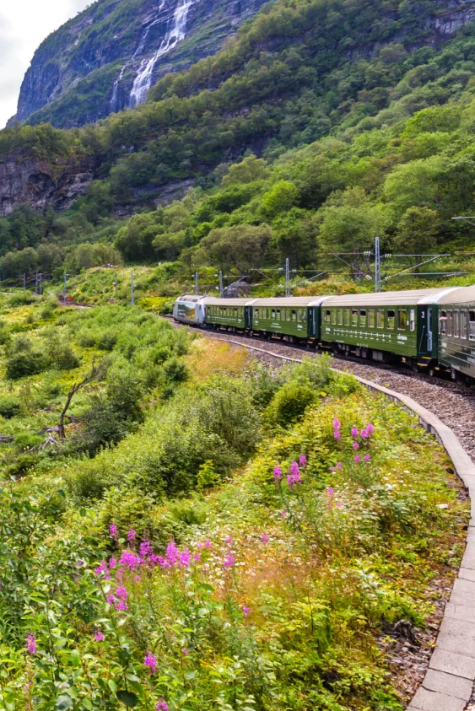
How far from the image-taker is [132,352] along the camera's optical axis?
35.4m

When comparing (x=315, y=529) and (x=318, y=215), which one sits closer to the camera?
(x=315, y=529)

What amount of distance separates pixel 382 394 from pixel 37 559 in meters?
9.89

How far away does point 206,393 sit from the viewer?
1695 cm

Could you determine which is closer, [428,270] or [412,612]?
[412,612]

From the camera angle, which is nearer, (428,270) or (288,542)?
(288,542)

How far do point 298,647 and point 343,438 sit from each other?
5703mm

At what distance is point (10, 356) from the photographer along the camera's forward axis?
41.5m

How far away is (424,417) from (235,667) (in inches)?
349

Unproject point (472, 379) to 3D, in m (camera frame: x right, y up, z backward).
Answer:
(6.85, -0.71, -17.08)

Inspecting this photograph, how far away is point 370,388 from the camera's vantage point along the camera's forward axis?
49.7 ft

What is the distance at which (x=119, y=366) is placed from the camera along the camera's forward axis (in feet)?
98.5

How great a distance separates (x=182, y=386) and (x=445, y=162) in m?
55.2

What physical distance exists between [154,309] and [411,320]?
49865 millimetres

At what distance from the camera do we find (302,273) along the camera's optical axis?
235 ft

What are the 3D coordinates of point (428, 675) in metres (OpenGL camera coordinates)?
(1.32, -2.23, -4.05)

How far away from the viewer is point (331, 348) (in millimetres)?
30798

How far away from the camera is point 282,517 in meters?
7.08

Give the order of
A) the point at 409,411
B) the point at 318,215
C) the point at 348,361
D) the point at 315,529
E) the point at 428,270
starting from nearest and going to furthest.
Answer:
1. the point at 315,529
2. the point at 409,411
3. the point at 348,361
4. the point at 428,270
5. the point at 318,215

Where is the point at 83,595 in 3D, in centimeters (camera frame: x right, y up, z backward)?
(-118, -183, -453)

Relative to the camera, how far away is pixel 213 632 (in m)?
4.41

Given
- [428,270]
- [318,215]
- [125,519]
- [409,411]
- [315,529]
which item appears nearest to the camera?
[315,529]

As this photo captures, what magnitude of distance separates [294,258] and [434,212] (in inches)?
862
